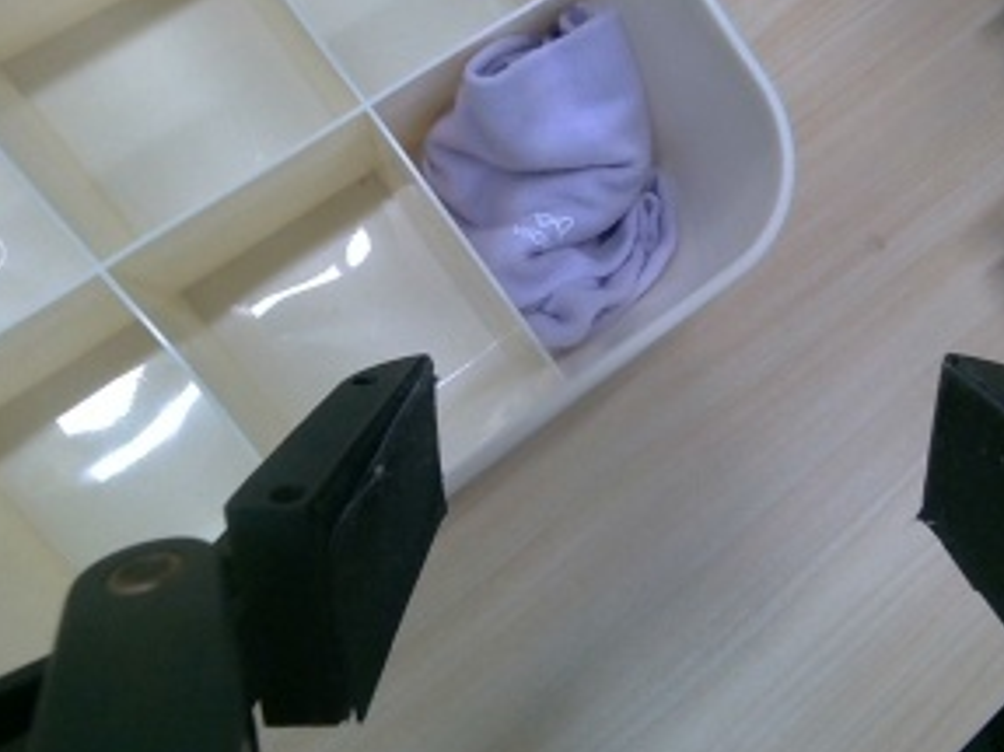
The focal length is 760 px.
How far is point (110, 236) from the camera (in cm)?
15.8
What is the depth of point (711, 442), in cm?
22.1
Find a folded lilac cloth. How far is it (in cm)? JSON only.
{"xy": [557, 176], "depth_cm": 17.0}
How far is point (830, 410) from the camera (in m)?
0.23
